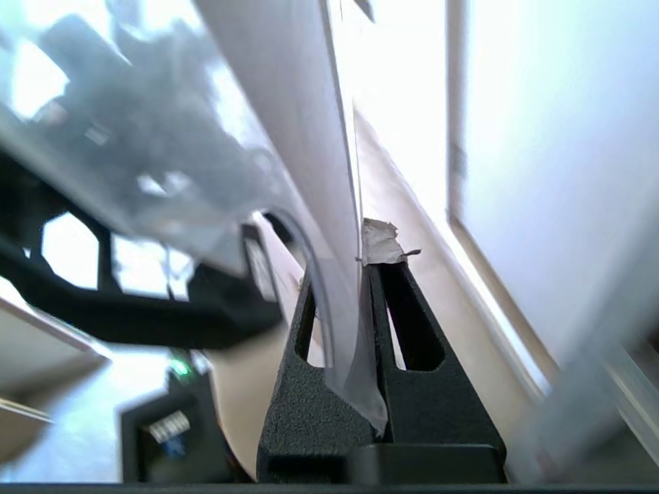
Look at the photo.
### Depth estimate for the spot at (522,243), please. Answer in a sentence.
The camera sees the spot at (522,243) at a depth of 94.0 centimeters.

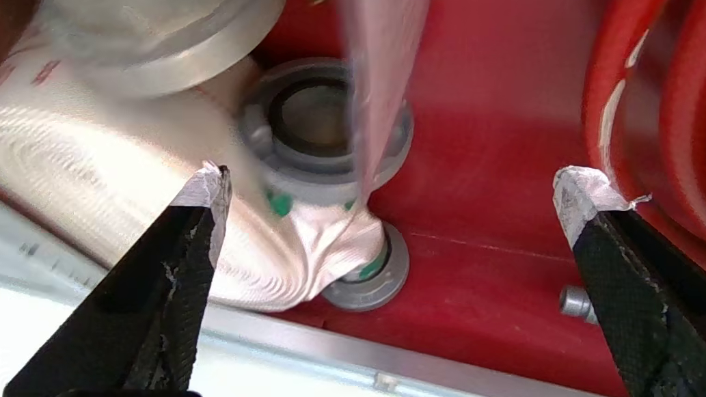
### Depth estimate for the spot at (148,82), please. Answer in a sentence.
The camera sees the spot at (148,82) at a depth of 16.5 centimeters.

